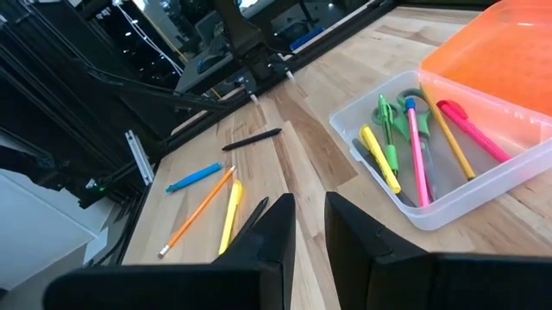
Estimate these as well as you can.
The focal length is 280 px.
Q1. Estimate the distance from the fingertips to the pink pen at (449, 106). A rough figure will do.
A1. Around 28 cm, I'd say.

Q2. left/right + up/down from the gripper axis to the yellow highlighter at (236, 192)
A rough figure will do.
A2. It's 8 cm left and 15 cm down in the gripper's frame.

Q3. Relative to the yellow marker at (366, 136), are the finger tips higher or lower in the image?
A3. The finger tips are lower in the image.

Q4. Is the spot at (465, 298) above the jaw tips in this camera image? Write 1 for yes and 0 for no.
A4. 0.

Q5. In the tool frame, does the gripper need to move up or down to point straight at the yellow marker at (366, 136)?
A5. To aim directly at the yellow marker at (366, 136), the end effector must shift, in its own frame, down.

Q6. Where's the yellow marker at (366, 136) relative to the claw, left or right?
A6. Going by the photo, right.

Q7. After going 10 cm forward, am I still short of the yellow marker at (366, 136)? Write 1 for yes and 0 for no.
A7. 1

